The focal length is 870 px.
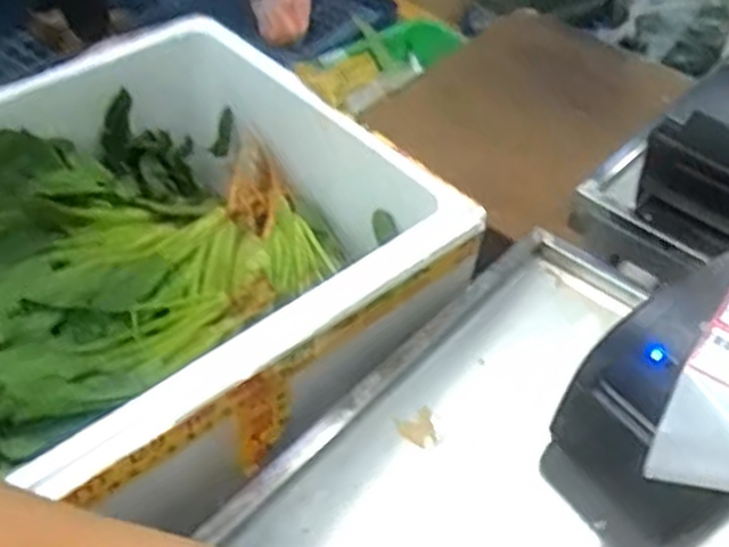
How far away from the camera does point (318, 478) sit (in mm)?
746

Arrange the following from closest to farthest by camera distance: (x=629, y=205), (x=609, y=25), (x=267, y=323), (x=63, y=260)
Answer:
(x=267, y=323) → (x=63, y=260) → (x=629, y=205) → (x=609, y=25)

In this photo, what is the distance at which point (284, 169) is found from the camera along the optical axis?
1007mm

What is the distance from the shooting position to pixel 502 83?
4.835 ft

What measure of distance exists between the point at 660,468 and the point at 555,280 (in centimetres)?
33.6

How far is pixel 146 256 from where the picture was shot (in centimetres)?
89.9

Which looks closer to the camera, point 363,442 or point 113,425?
point 113,425

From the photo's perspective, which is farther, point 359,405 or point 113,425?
point 359,405

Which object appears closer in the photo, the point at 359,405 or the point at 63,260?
the point at 359,405

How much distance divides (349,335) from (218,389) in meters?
0.145

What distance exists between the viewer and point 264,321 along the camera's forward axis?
0.710 m

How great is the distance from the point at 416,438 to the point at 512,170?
0.708 m

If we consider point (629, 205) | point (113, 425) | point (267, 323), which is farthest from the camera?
point (629, 205)

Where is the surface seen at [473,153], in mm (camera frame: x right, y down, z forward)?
(175, -192, 1416)

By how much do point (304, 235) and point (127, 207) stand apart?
0.657 ft

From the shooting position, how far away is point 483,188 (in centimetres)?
137.5

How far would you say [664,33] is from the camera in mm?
2434

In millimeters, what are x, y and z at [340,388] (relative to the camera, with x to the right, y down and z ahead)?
(-23, 105, 800)

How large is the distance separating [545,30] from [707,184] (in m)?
0.883

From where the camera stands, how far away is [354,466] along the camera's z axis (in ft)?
2.482

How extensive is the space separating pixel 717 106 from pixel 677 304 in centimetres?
30.1

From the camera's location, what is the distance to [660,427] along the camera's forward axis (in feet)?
2.138

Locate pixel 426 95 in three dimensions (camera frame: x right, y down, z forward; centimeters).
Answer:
(10.3, -29.5, 147.2)
